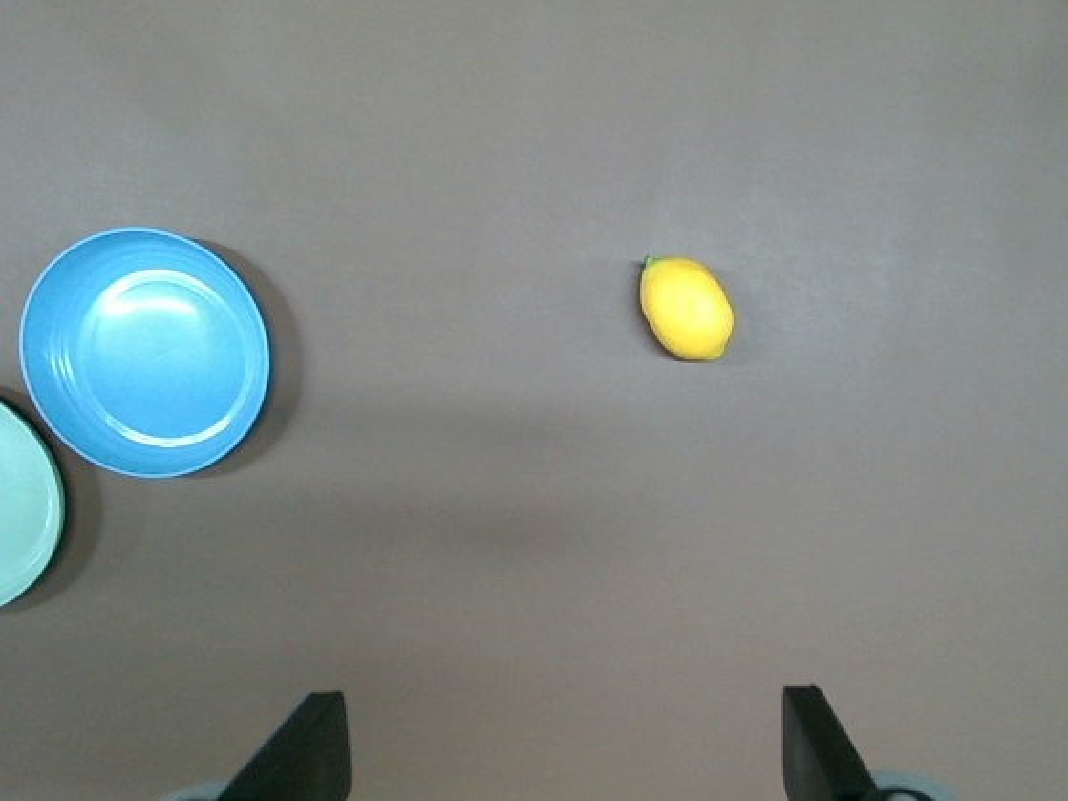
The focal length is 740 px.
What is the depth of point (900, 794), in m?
0.11
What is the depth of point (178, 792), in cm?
64.7
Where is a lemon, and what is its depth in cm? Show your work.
Pixel: (686, 310)
Edges: (686, 259), (686, 360)
Apparent size = 360 - 259 = 101 px
Real size ~ 7.5 cm
Distance from the camera = focal length * real size / apparent size = 740 * 7.5 / 101 = 55.0 cm
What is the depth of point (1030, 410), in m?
0.60
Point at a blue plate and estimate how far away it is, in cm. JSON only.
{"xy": [144, 350], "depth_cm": 59.3}
